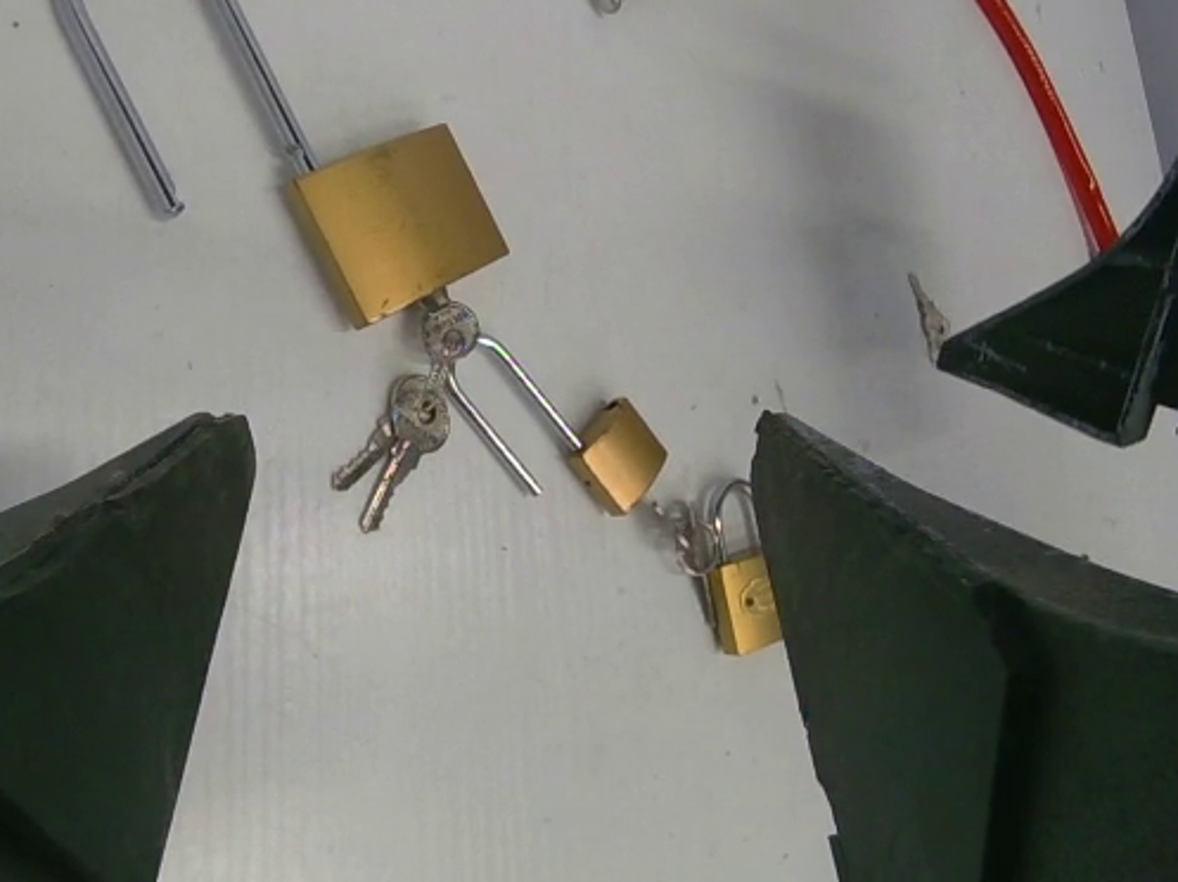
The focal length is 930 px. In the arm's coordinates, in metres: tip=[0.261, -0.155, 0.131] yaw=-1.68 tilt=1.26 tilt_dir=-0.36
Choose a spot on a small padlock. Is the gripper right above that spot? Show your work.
Small padlock: at (745, 620)
Spot straight below the gripper: (233, 495)
Offset right in the picture ≈ 0.181 m
Offset up in the picture ≈ -0.030 m
Picture right, in the arm's axes = (cos(yaw), sin(yaw)) = (cos(-1.68), sin(-1.68)) = (-0.109, -0.994)
Picture up, in the arm's axes = (-sin(yaw), cos(yaw)) = (0.994, -0.109)
Move = offset right · picture right + offset up · picture up = 0.181 · (-0.109, -0.994) + (-0.030) · (0.994, -0.109) = (-0.050, -0.177) m
Target = tip + move = (0.261, -0.155) + (-0.050, -0.177) = (0.211, -0.332) m
Length of the move = √((-0.050)² + (-0.177)²) = 0.184 m
Lined up (within 0.02 m)? 0.184 ≥ 0.02, so no
